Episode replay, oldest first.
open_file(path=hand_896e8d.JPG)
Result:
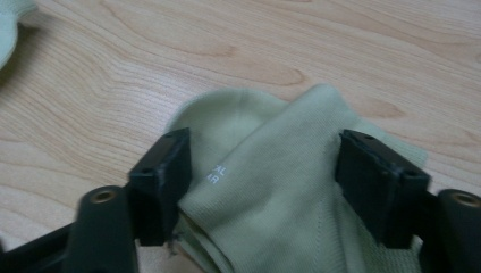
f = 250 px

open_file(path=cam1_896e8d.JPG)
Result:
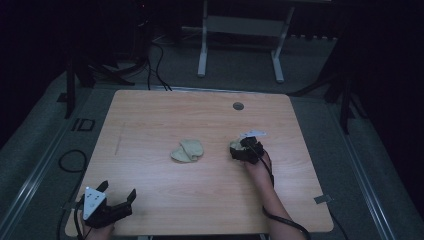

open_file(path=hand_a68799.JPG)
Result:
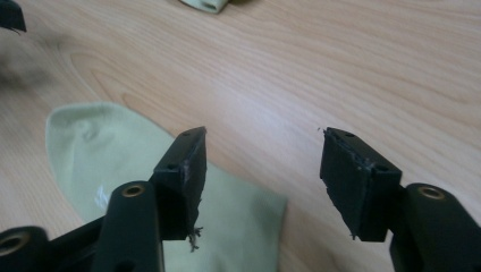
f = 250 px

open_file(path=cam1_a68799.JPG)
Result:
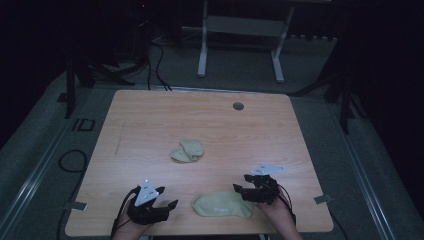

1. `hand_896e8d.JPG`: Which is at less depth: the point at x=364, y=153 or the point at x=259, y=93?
The point at x=364, y=153
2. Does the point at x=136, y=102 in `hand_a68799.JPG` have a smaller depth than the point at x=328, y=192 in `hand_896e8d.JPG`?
No
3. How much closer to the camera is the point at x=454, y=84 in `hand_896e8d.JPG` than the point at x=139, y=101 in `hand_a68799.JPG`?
0.066 meters
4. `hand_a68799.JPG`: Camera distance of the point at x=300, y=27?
0.208 meters
